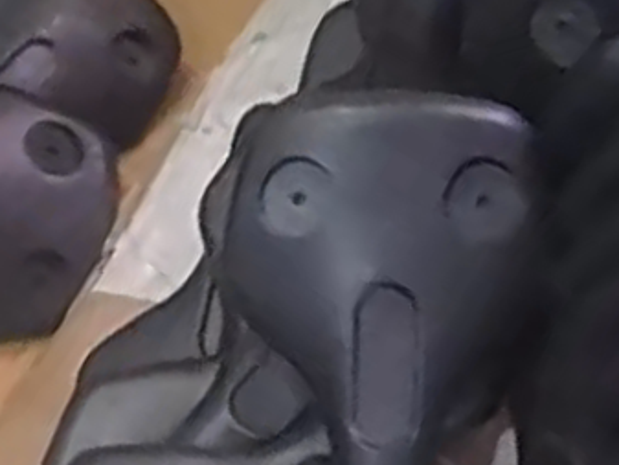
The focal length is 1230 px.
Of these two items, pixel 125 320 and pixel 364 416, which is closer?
pixel 364 416

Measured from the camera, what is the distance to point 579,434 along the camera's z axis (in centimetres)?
52.5

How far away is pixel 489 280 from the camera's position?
0.59 m

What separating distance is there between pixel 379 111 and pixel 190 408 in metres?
0.19

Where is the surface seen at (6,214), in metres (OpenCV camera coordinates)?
(-0.197, -0.012, 0.794)

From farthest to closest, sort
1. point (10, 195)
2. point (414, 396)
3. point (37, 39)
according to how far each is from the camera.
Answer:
point (37, 39), point (10, 195), point (414, 396)

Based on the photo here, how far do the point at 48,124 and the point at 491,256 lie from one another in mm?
379

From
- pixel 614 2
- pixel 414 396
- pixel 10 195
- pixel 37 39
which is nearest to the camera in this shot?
pixel 414 396

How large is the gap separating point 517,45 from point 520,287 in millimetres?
161

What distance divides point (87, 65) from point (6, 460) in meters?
0.32

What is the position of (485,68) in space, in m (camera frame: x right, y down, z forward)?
(0.098, -0.091, 0.688)

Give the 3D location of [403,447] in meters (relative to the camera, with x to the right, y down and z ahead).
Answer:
(0.045, 0.102, 0.583)

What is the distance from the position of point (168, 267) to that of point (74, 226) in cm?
8.3

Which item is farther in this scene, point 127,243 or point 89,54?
point 89,54

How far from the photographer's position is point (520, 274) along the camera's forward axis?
0.59 metres

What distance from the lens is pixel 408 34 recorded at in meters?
0.69

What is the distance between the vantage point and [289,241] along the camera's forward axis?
61.2 centimetres

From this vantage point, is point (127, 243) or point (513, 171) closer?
point (513, 171)

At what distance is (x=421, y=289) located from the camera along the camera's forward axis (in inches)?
23.34

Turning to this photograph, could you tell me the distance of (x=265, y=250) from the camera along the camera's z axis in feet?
2.02

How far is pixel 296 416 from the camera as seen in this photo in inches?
24.49

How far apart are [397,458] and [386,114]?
165 millimetres

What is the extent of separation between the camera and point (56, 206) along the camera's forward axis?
0.82 meters
